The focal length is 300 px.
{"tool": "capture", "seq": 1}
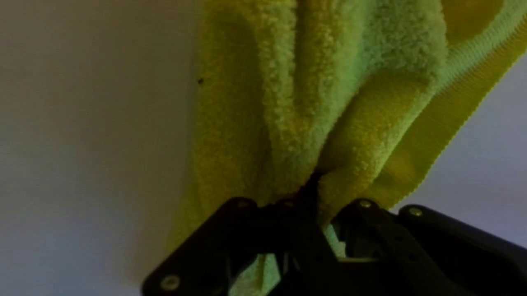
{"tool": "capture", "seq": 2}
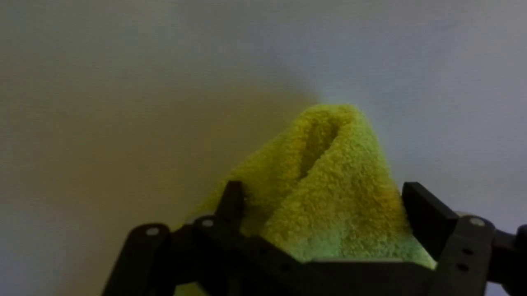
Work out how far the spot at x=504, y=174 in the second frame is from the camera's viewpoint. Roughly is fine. 19 cm
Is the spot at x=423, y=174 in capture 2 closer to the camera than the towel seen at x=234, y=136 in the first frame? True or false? False
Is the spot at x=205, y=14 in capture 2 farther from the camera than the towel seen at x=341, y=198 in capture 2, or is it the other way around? The spot at x=205, y=14 in capture 2
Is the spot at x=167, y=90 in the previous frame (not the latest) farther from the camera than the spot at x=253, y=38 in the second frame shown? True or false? False
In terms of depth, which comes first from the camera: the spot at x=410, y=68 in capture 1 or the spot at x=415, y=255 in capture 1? The spot at x=415, y=255 in capture 1
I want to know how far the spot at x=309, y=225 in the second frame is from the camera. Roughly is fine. 14 cm
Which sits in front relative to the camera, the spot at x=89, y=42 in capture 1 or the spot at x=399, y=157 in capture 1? The spot at x=89, y=42 in capture 1
